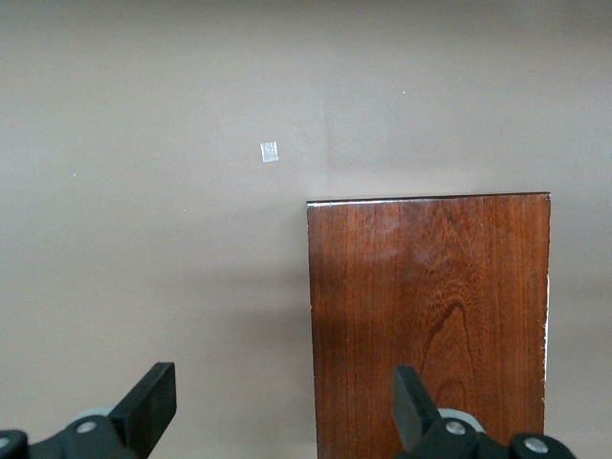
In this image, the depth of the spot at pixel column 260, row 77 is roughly 57 cm.
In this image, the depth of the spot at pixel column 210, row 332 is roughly 61 cm.
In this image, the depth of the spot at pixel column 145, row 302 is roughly 61 cm.
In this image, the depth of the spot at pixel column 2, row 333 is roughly 61 cm.
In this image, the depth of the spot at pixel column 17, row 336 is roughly 61 cm.
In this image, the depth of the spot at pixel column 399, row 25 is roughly 56 cm.
